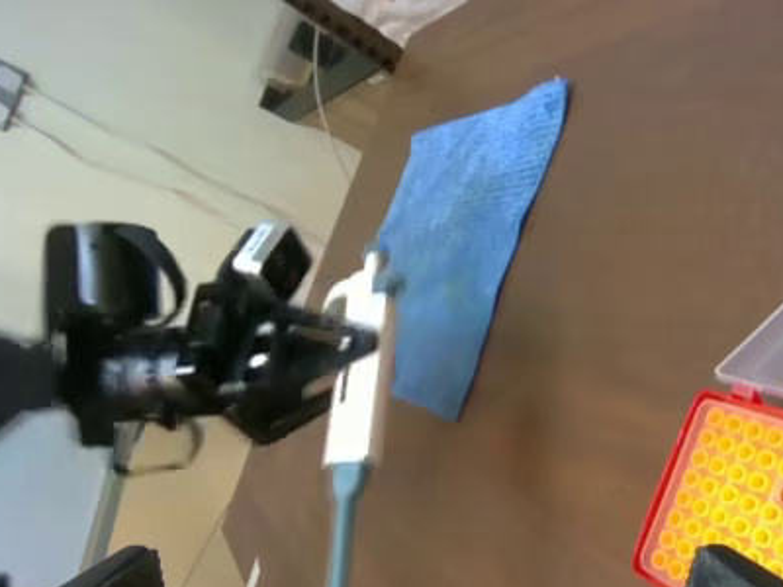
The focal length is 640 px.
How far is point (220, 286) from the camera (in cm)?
39.1
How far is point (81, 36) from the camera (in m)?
1.49
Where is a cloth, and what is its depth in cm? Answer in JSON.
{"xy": [472, 177], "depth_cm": 63.7}
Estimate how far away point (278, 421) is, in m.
0.39
